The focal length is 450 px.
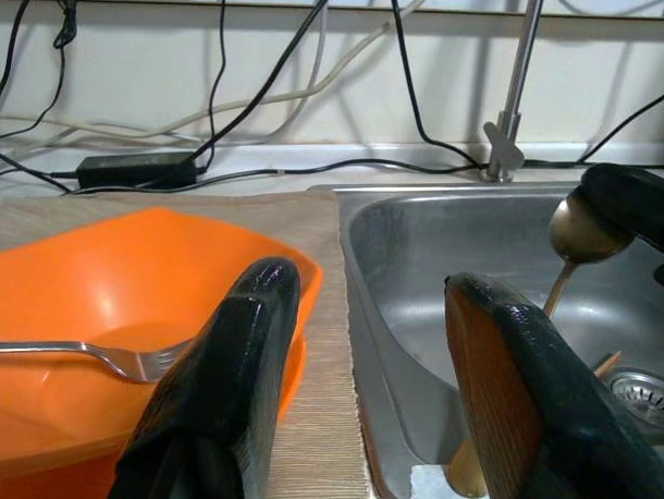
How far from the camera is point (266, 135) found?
59.6cm

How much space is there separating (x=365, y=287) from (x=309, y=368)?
0.12 metres

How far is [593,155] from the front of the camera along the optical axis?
2.160 feet

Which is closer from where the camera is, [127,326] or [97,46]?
[127,326]

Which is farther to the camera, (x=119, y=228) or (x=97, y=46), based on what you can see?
(x=97, y=46)

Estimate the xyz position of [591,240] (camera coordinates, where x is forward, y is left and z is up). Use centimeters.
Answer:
(21.1, -12.5, 0.4)

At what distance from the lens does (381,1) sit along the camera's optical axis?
506 millimetres

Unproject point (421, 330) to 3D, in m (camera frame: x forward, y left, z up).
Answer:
(0.591, -0.120, -0.109)

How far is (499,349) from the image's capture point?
72 mm

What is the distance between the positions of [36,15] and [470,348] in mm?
613

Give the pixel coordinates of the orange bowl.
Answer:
(80,312)

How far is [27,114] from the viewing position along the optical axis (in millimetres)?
525

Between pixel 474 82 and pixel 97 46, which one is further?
pixel 474 82

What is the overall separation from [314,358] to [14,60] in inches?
20.52

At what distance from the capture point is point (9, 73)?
51.3cm

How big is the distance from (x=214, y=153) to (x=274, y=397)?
555mm

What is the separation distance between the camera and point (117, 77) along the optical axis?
0.53 metres

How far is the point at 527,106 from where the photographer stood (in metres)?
0.62

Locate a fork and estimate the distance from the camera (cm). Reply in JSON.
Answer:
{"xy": [118, 360], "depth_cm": 23.5}
